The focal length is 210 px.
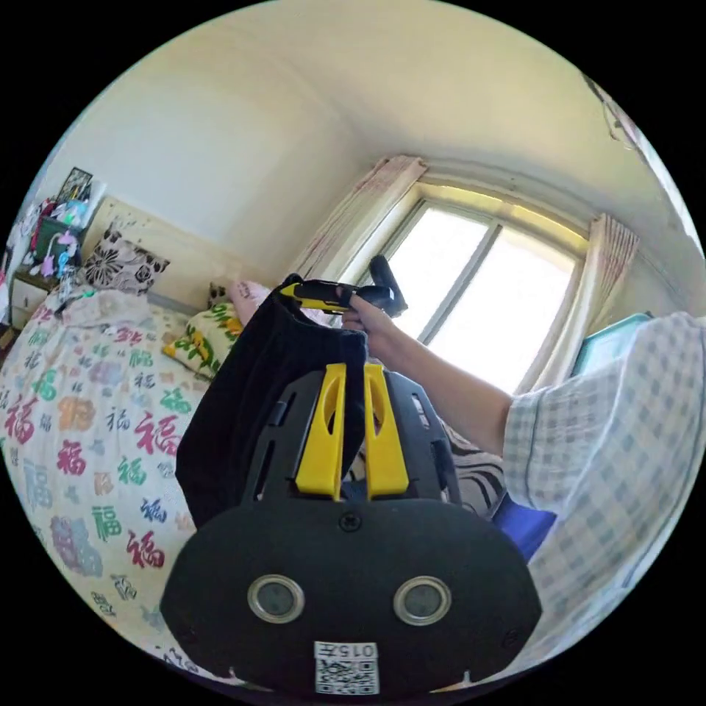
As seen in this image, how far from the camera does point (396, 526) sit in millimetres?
44

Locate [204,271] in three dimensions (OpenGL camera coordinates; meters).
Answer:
(-1.277, 0.746, -1.370)

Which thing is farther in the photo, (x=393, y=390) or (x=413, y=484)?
(x=393, y=390)

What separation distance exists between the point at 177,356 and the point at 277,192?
1504 mm

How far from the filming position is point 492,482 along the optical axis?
70.6cm

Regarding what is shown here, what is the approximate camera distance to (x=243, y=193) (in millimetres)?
1199

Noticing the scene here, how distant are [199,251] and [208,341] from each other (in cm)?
91.7

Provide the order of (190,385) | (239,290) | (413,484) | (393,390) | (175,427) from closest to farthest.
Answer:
(413,484), (393,390), (175,427), (190,385), (239,290)

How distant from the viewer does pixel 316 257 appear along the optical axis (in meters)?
1.509

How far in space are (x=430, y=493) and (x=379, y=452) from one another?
0.024 m

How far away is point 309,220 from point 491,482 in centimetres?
227.9

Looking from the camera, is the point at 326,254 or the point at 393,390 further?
the point at 326,254

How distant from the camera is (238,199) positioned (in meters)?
1.214

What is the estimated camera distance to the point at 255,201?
129.5cm

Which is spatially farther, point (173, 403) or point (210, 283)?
point (210, 283)

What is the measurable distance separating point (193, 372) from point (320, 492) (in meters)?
1.322

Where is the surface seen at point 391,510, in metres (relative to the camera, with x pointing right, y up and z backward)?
(0.010, -0.042, -0.048)

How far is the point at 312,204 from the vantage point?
1.530m

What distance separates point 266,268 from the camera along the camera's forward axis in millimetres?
1689

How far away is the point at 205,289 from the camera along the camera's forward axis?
1443 mm

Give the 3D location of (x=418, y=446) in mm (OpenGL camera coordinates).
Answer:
(24, -33, -73)

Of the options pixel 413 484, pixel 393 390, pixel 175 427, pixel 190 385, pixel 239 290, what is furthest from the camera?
pixel 239 290

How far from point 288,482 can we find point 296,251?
80.55 inches
